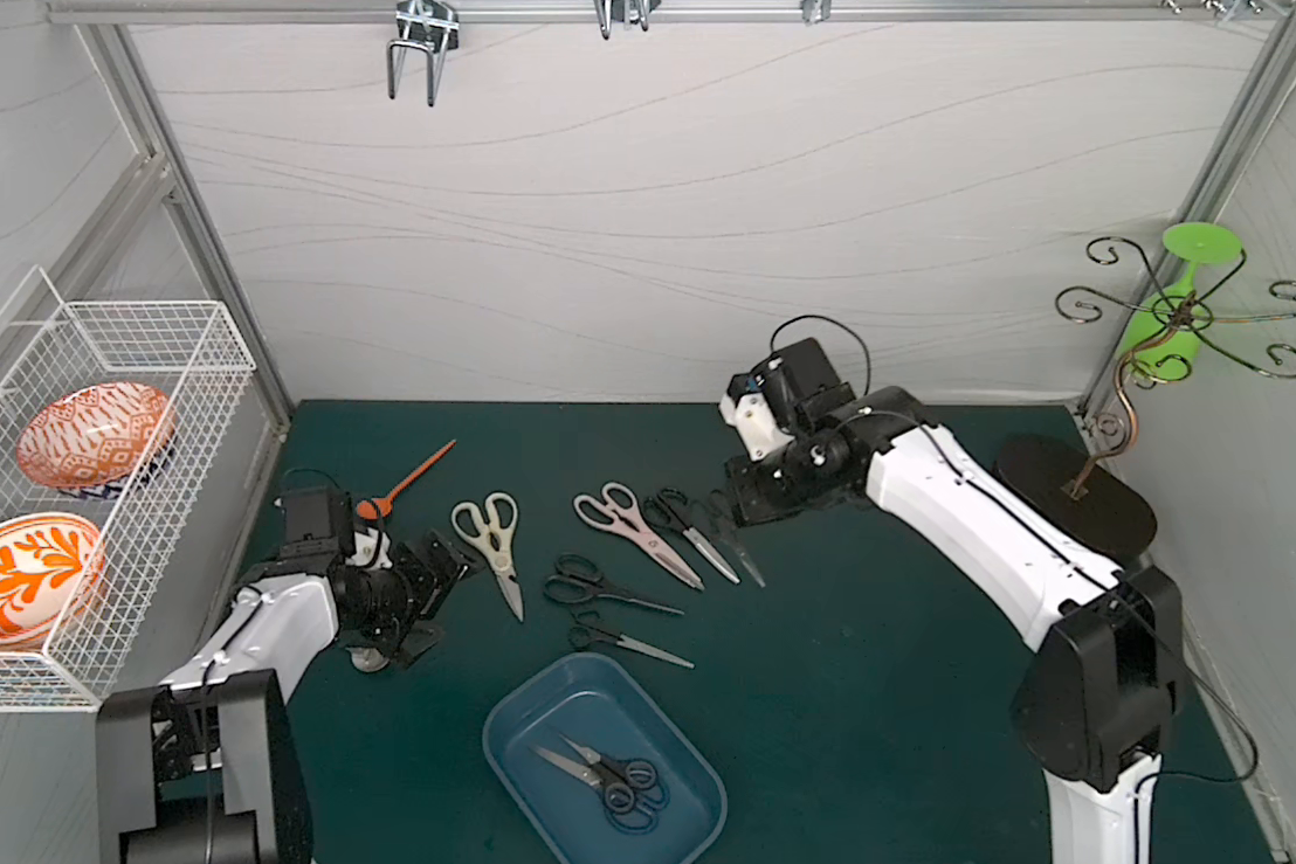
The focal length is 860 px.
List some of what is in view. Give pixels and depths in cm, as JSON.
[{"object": "blue handled scissors", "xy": [647, 809], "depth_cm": 86.1}, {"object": "black handled large scissors", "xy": [617, 781], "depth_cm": 87.3}, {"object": "blue plastic storage box", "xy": [588, 699], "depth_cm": 94.2}, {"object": "cream handled kitchen scissors", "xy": [491, 524], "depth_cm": 109.5}, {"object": "orange plastic spoon", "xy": [385, 506], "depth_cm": 111.3}, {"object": "black scissors", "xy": [590, 629], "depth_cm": 100.4}]
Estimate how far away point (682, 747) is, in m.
0.850
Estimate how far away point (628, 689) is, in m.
0.890
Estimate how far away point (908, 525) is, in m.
0.642
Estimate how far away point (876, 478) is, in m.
0.638
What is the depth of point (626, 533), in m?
1.095
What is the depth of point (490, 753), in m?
0.844
